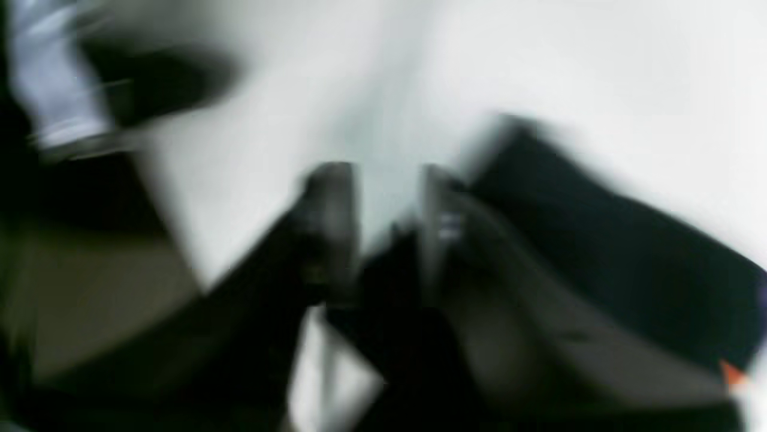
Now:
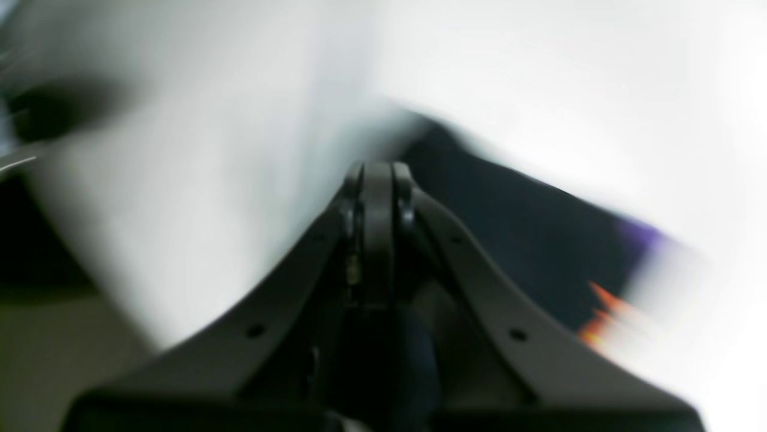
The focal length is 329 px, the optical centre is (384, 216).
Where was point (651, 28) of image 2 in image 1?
out of view
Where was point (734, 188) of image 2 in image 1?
out of view
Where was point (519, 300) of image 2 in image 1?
on the gripper
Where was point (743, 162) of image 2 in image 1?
out of view
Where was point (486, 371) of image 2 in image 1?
on the gripper
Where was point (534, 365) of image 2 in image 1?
on the gripper
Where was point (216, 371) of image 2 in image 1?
on the gripper
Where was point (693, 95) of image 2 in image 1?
out of view
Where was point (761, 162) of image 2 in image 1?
out of view
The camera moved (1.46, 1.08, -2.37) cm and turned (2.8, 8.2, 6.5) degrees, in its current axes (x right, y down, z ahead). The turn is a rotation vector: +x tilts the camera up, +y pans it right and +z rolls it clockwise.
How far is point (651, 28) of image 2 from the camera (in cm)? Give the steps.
Match in image 1: out of view, so can't triangulate
Depth ≈ 25.0 cm
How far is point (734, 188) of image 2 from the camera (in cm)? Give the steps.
Match in image 1: out of view, so can't triangulate
Depth ≈ 22.4 cm
